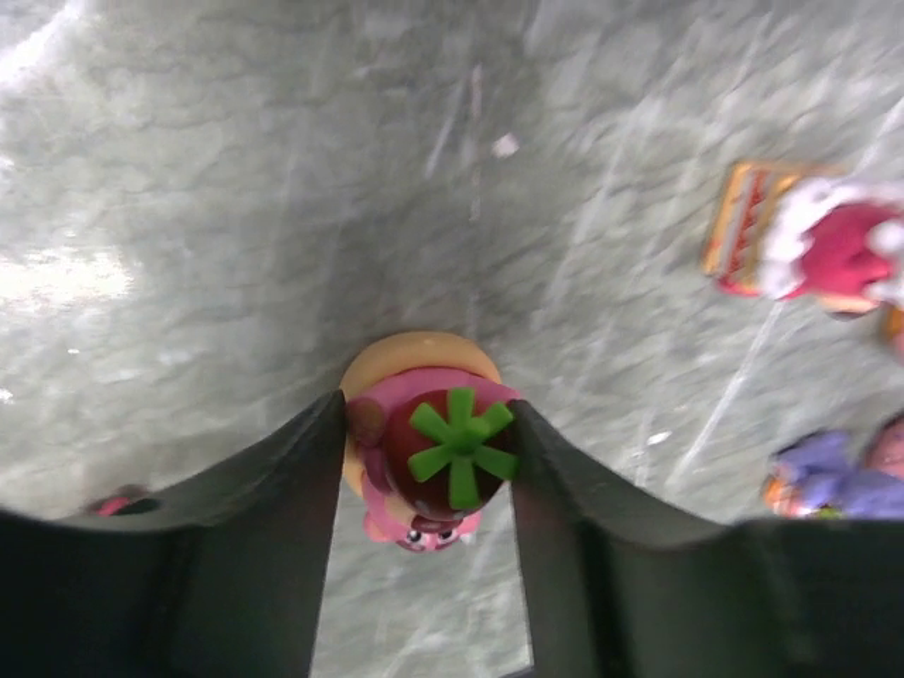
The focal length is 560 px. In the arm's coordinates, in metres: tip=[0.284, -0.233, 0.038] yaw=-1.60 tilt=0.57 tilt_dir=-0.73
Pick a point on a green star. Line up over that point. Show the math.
Green star: pixel (448, 448)
Spot straight below the gripper: (428, 408)
Offset right in the image ≈ -0.005 m (measured parallel to the ground, though from here the point appears right of the landing spot)
Offset up in the image ≈ 0.006 m (measured parallel to the ground, though from here the point appears below the landing spot)
Image right, in the arm's axes = (cos(yaw), sin(yaw)) = (cos(-1.60), sin(-1.60)) = (-0.029, -1.000)
Image up, in the arm's axes = (-sin(yaw), cos(yaw)) = (1.000, -0.029)
Move = offset right × image right + offset up × image up = -0.005 × (-0.029, -1.000) + 0.006 × (1.000, -0.029) = (0.006, 0.005) m
Target = tip + move = (0.284, -0.233) + (0.006, 0.005) = (0.290, -0.228) m
Length of the move = √(0.006² + 0.005²) = 0.008 m
Lined up to begin with (within 0.02 m)? 0.008 < 0.02, so yes
